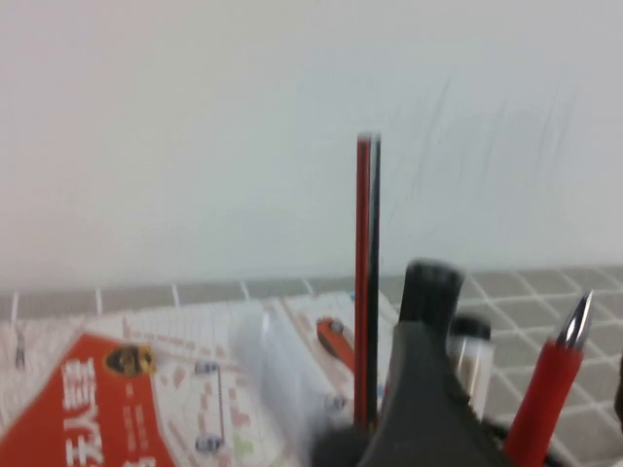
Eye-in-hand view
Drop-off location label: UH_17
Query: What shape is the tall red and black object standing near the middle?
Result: It is long, thin and straight, like a stick.
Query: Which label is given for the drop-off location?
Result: The drop-off location label is UH_17.
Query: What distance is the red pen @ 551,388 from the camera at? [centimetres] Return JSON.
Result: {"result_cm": 17.0}
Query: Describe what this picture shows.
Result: Several pens or marker-like objects in red, black and white stand upright in front of a plain white wall, with a printed white and red sheet on a tiled surface behind them.
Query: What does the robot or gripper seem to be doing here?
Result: Possibly handling pens or markers
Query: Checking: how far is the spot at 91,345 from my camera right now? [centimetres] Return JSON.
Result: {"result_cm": 34.9}
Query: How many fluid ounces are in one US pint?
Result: There are 16 US fluid ounces in one US pint.
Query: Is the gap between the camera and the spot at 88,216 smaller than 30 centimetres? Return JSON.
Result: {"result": false}
